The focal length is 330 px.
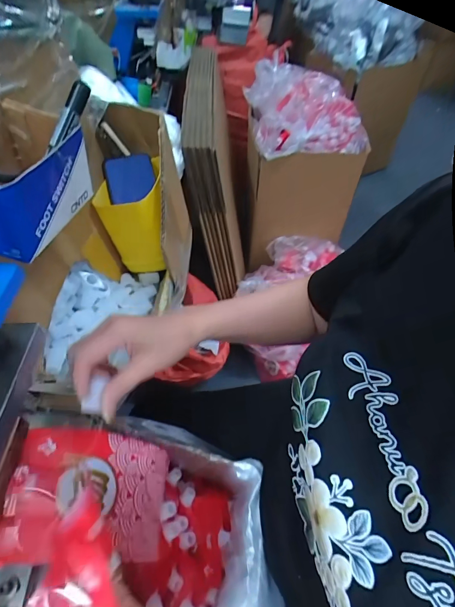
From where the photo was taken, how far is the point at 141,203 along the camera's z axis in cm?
46.6

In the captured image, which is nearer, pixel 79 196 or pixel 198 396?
pixel 79 196

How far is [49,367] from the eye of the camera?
0.434 m

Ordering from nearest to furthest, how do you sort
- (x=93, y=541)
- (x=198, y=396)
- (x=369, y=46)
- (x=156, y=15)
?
(x=93, y=541), (x=198, y=396), (x=156, y=15), (x=369, y=46)

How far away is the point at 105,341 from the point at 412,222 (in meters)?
0.280

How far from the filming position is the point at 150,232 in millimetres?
503

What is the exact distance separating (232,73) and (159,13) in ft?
2.133

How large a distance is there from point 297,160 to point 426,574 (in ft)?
3.812

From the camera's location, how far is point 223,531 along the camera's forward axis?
508 mm

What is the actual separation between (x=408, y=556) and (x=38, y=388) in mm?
406

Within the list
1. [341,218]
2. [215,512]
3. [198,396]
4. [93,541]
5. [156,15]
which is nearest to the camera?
[93,541]

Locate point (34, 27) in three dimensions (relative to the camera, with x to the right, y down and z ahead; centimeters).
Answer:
(-21.5, -30.7, 37.1)

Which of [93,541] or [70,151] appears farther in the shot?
[70,151]

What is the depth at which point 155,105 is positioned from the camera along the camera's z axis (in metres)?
1.169

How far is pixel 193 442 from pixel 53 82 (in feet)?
1.741

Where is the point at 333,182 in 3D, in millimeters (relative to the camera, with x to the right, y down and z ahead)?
(383, -441, 1212)

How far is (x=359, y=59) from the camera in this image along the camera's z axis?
5.560ft

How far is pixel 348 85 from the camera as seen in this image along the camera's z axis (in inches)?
68.03

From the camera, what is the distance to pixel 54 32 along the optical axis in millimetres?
420

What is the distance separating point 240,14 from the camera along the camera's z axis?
1.561 m

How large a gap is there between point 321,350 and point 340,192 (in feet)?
3.618

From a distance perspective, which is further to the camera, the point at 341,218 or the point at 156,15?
the point at 341,218

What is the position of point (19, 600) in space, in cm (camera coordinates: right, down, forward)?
(-18.7, 26.7, 30.1)
